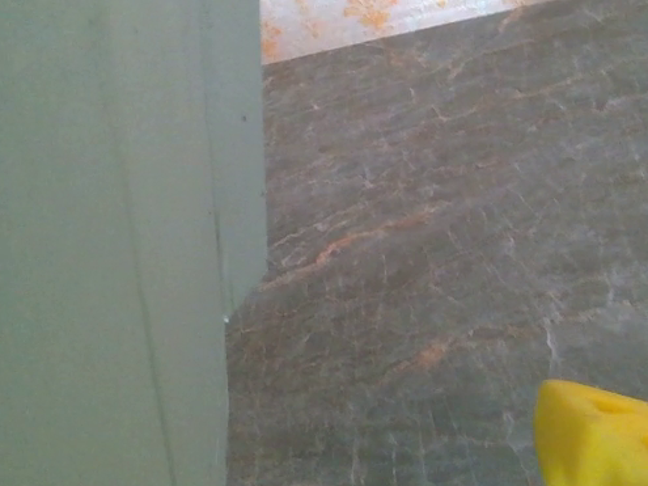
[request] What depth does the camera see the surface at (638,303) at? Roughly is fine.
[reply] ~24cm
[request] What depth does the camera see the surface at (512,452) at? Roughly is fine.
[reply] ~23cm
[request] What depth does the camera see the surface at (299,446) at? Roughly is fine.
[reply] ~28cm
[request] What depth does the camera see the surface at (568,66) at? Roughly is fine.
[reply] ~37cm
